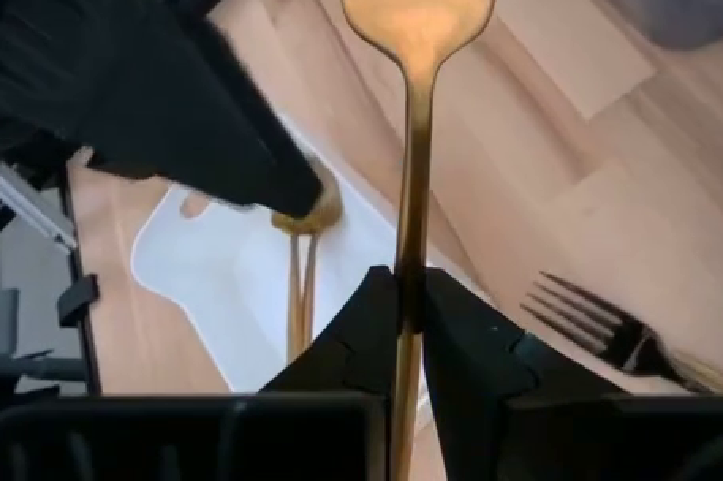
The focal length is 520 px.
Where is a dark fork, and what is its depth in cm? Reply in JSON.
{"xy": [603, 329], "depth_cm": 24.2}
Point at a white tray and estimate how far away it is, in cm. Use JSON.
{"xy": [209, 258], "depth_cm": 35.9}
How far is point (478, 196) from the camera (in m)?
0.29
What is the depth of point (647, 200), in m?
0.25
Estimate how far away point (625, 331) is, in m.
0.24
